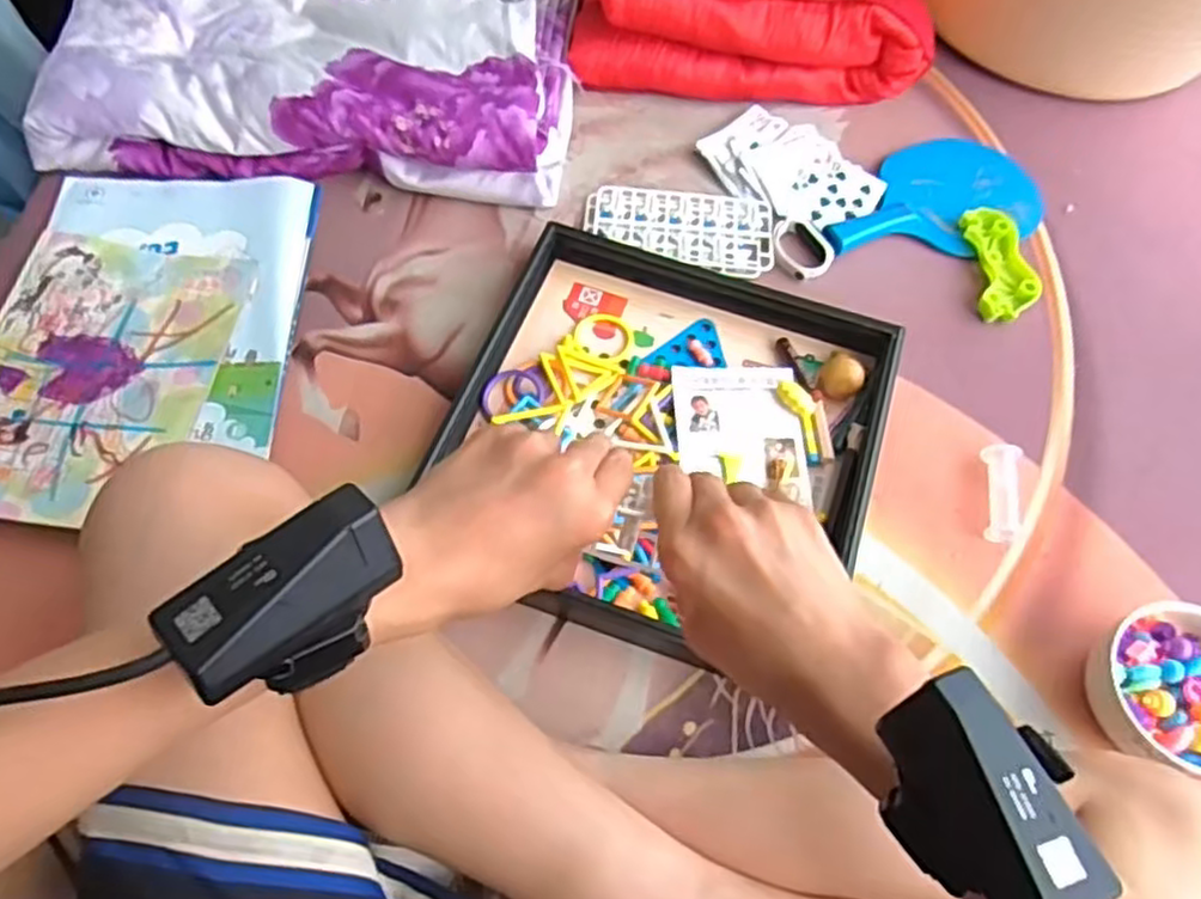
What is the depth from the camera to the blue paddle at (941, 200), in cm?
74.6
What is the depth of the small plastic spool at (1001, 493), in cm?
60.8
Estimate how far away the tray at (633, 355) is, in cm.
61.3
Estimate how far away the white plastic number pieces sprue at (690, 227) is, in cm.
71.9
